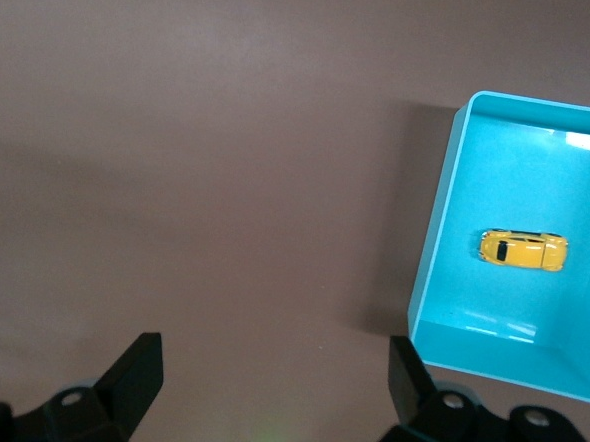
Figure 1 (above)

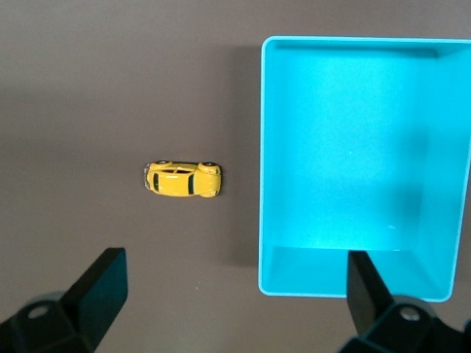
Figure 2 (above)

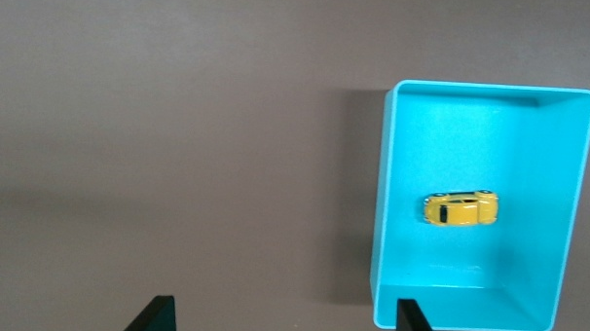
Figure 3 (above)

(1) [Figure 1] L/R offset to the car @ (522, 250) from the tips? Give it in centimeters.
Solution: 29.5 cm right to line up with the car @ (522, 250).
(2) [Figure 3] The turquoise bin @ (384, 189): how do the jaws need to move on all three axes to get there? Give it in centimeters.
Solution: Travel 10.1 cm right, 0.0 cm up and 29.9 cm forward.
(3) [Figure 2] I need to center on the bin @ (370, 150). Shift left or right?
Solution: The answer is right.
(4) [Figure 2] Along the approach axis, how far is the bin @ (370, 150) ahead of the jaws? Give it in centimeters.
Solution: 36.6 cm along the approach axis.
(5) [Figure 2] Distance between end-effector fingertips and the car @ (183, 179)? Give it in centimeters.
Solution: Estimated at 37.1 cm.
